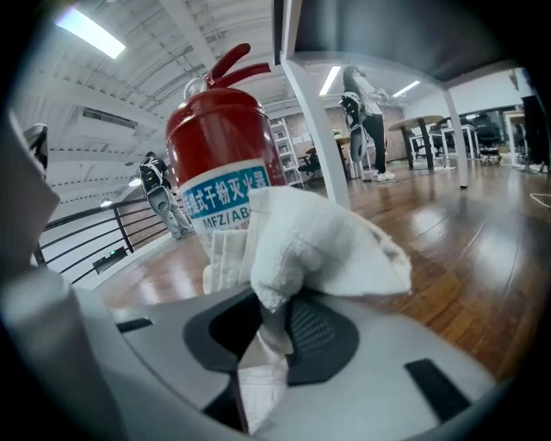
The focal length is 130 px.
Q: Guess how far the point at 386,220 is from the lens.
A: 0.5 m
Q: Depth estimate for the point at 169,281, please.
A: 0.6 m
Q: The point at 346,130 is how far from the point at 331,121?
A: 0.6 m
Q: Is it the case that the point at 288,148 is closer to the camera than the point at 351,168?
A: no
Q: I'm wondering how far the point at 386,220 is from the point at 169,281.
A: 1.2 m
